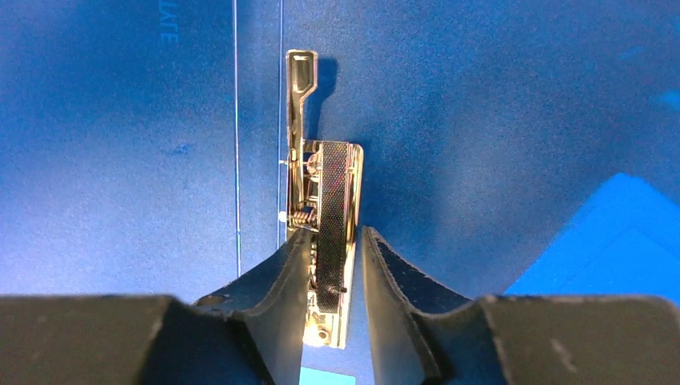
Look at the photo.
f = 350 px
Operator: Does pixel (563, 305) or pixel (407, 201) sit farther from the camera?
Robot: pixel (407, 201)
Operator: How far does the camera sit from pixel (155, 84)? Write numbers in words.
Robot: fifteen centimetres
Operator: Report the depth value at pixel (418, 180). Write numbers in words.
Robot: fourteen centimetres
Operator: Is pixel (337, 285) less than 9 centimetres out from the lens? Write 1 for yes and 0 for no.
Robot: 0
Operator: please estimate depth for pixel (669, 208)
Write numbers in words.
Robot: thirteen centimetres
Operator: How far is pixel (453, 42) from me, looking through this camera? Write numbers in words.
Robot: thirteen centimetres
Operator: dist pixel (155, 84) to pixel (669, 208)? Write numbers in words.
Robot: twenty-one centimetres
